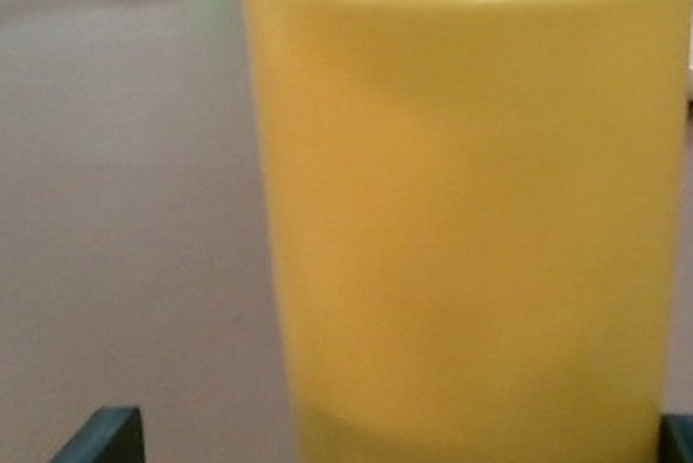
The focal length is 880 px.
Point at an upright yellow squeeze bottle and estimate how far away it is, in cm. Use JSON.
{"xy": [472, 136], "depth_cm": 10.2}
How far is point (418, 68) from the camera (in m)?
0.099
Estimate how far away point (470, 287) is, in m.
0.109
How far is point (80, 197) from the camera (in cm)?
37.4
